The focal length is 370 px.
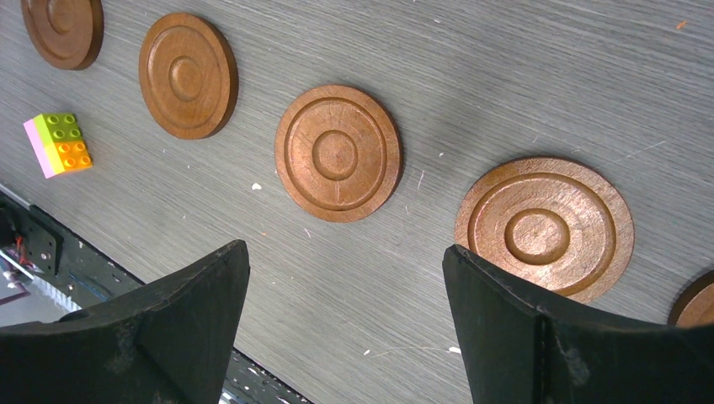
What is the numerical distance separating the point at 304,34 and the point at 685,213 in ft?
0.94

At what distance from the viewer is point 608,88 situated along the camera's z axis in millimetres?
220

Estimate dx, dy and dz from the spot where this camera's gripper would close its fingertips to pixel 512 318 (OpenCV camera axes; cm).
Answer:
(4.1, 0.9, -6.3)

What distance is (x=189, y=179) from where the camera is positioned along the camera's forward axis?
0.37 metres

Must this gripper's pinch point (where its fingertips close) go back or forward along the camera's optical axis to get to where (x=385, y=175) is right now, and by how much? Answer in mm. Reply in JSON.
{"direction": "forward", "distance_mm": 129}

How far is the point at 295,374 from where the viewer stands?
382 mm

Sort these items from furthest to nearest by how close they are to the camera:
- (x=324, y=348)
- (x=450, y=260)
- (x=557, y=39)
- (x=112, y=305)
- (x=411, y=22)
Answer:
(x=324, y=348) → (x=411, y=22) → (x=557, y=39) → (x=450, y=260) → (x=112, y=305)

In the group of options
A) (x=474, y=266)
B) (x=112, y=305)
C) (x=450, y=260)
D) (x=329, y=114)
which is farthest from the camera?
(x=329, y=114)

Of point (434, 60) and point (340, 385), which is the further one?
point (340, 385)

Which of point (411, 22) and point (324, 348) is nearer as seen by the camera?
point (411, 22)

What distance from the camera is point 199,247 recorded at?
38.9cm

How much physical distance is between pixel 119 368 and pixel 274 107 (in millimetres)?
271

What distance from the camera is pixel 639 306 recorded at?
9.57 inches

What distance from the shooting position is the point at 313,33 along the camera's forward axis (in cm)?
28.2

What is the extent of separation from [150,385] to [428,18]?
258 millimetres

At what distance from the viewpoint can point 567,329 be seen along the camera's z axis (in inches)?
2.54

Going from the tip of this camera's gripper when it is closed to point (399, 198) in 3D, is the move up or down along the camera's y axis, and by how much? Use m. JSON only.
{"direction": "up", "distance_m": 0.025}

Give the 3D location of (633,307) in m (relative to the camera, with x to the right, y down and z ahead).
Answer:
(0.191, 0.069, 0.245)

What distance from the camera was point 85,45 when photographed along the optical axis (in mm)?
365

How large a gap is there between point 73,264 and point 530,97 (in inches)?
22.57

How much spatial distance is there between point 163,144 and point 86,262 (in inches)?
9.19

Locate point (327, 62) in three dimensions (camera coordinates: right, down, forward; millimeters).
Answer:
(-20, -112, 284)

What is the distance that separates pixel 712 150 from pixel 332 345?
1.043ft

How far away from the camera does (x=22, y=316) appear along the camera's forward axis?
0.56 metres

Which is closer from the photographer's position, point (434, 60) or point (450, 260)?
point (450, 260)

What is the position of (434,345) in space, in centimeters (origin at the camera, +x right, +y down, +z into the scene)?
(7.0, 11.9, 31.0)

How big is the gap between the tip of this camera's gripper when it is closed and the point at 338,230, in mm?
169
